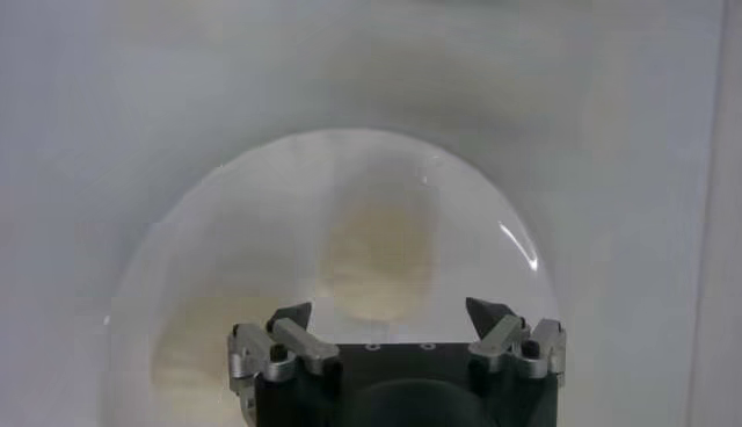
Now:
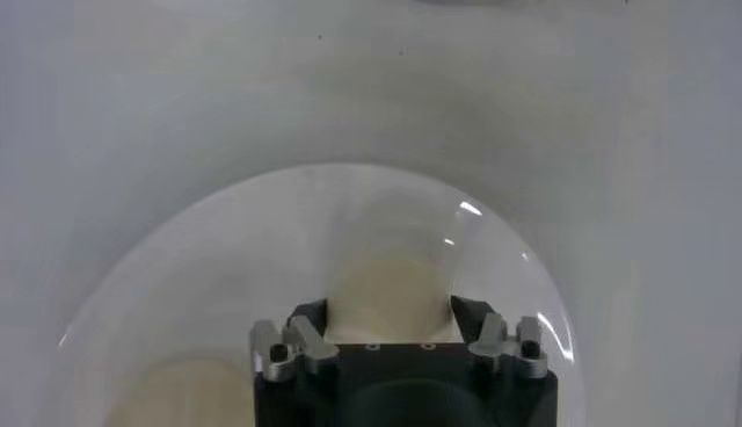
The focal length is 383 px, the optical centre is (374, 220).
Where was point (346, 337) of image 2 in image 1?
[356, 275]
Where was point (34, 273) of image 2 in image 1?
[98, 218]
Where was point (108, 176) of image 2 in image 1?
[159, 139]
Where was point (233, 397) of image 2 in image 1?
[261, 326]
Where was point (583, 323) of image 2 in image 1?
[557, 274]
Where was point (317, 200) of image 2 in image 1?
[332, 159]
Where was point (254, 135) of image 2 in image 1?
[279, 107]
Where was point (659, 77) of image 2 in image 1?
[619, 65]
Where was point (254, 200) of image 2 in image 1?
[281, 158]
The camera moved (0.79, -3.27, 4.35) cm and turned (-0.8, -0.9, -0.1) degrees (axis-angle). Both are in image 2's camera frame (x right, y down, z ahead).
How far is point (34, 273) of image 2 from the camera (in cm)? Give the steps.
In image 1: (98, 218)
Lens distortion: small
With the camera's turn undone = (98, 218) rotated by (0.8, 0.9, 0.1) degrees = (107, 212)
Parallax in x = 107 - 34 = 73 px
Pixels from centre = 107 - 374 = -267 px
Depth = (focal length * move right - pixels from centre * move ahead) / parallax = (383 * 0.79 - (-267) * 4.35) / 73 = (302.57 - (-1161.45)) / 73 = 1464.02 / 73 = 20.1 cm
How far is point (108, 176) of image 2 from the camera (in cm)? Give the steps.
In image 1: (159, 139)
Lens distortion: small
With the camera's turn undone = (159, 139) rotated by (0.8, 0.9, 0.1) degrees = (166, 134)
Parallax in x = 166 - 108 = 58 px
Pixels from centre = 166 - 374 = -208 px
Depth = (focal length * move right - pixels from centre * move ahead) / parallax = (383 * 0.79 - (-208) * 4.35) / 58 = (302.57 - (-904.8)) / 58 = 1207.37 / 58 = 20.8 cm
